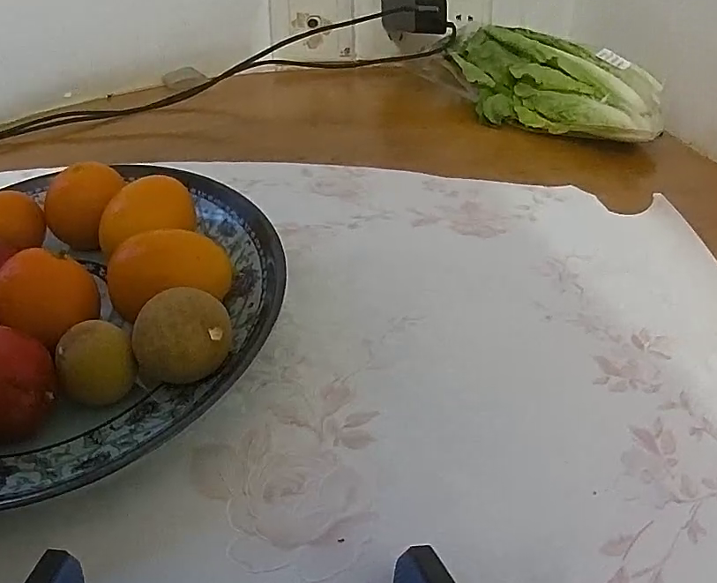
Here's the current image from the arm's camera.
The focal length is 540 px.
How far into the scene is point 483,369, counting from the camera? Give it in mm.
177 mm
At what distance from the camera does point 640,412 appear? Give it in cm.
16.8 cm
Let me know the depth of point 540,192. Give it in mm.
306 mm
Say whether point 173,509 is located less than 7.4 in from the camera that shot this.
yes
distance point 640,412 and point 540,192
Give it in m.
0.169 m
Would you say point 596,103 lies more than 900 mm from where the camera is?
no
